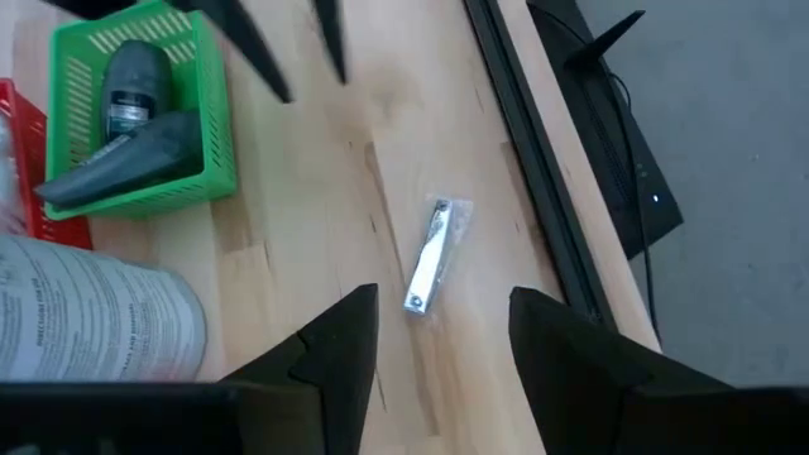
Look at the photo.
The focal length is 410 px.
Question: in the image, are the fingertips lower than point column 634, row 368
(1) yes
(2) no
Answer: 2

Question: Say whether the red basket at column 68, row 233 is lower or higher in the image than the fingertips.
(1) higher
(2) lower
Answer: 1

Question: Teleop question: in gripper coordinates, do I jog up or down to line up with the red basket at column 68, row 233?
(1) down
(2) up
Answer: 1

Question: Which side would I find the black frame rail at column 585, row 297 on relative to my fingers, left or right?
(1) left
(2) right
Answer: 2

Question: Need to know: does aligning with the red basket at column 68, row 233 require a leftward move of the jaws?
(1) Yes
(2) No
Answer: 1

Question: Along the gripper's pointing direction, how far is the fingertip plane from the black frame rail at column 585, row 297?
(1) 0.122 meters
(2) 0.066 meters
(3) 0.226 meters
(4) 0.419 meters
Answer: 1

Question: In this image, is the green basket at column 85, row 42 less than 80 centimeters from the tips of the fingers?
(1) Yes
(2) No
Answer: 1

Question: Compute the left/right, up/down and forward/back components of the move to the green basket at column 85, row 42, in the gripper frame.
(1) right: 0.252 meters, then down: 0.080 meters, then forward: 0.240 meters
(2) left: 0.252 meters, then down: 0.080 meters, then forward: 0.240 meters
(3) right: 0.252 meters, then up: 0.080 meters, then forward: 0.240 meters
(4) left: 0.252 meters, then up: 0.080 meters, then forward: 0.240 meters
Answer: 4

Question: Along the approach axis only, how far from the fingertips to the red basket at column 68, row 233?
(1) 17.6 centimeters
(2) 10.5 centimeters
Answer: 1

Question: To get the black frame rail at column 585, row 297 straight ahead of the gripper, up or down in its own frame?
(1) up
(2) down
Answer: 2

